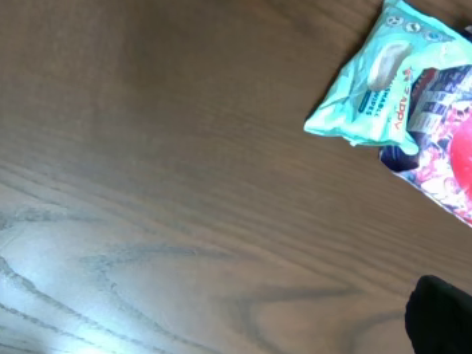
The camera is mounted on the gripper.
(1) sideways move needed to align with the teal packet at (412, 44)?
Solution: right by 6.0 inches
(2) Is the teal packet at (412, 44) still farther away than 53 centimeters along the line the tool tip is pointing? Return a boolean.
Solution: false
